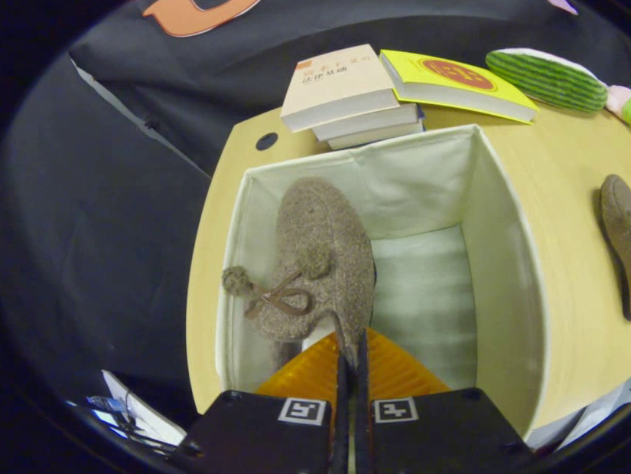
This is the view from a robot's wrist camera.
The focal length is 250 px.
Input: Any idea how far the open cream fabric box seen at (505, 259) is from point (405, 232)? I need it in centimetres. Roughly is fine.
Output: 16 cm
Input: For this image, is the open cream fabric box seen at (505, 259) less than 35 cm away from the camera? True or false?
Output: true
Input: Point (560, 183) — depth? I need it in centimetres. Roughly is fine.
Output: 23 cm
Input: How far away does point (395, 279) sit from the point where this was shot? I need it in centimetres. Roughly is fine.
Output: 28 cm
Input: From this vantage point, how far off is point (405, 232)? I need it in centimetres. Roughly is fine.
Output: 29 cm
